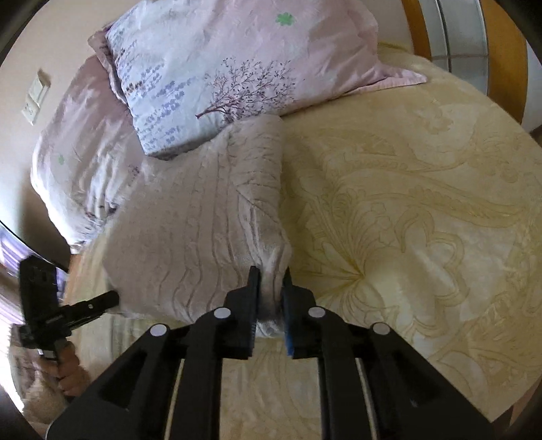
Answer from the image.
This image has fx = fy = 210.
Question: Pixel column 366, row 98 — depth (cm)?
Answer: 22.4 cm.

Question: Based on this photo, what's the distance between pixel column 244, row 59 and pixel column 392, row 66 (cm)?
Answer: 24.0 cm.

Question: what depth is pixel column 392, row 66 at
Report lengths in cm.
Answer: 23.0 cm.

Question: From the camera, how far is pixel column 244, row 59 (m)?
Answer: 0.203 m.

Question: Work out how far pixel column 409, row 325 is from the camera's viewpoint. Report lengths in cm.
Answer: 9.4 cm.

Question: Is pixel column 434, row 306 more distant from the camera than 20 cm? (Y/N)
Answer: N.

